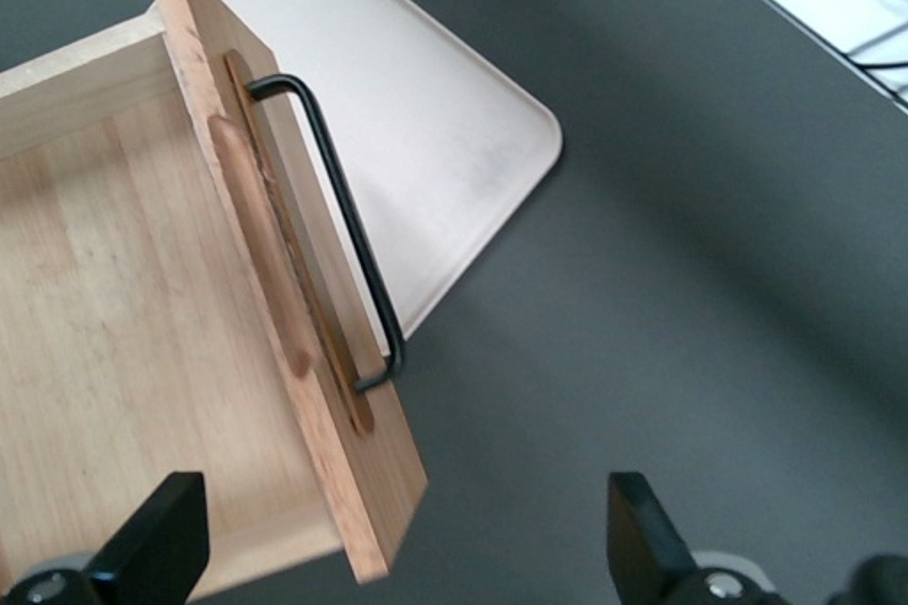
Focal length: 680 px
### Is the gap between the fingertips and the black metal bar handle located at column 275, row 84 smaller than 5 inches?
No.

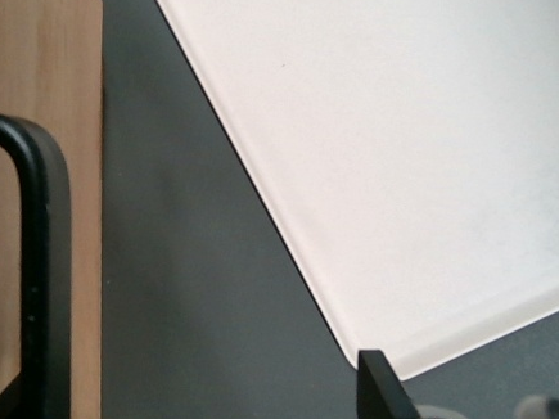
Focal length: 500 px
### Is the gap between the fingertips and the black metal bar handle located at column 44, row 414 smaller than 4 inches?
Yes.

